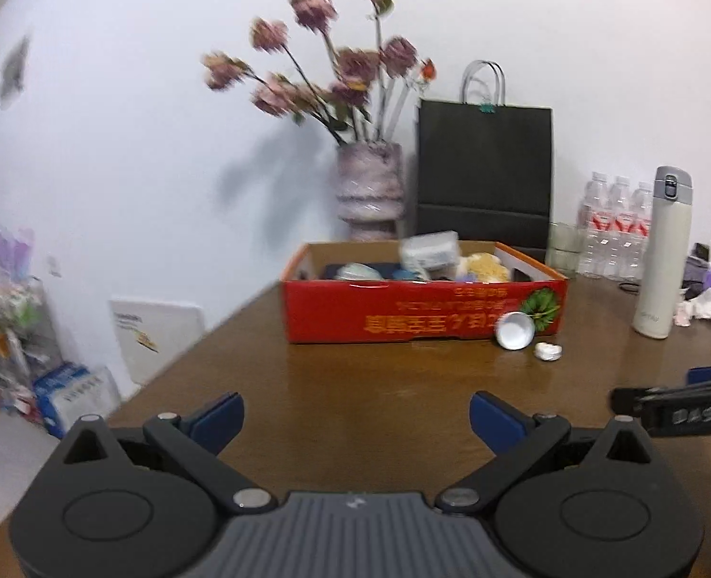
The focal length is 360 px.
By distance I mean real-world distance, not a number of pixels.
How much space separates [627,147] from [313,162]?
2.332 feet

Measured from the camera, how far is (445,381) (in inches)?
12.08

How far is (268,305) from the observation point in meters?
0.501

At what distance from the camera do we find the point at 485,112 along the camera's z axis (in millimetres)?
553

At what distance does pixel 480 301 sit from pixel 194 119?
32.14 inches

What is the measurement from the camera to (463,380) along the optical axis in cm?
30.6

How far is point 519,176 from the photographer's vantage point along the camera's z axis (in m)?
0.559

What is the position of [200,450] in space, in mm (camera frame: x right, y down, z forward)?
(-37, 38, 73)

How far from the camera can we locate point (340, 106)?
1.887 feet

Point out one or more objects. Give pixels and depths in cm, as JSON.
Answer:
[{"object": "lid", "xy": [514, 331], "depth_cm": 35.5}, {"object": "case", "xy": [548, 351], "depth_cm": 32.7}]

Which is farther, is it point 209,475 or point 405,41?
point 405,41

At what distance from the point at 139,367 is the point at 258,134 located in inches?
34.74

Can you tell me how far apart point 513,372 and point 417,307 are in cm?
11.8

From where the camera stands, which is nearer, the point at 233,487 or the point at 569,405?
the point at 233,487

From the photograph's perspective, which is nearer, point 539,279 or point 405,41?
point 539,279

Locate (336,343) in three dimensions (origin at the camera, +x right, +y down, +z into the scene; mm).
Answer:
(-21, 59, 383)

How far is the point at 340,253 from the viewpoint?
1.876 ft

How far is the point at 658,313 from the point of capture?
346 millimetres
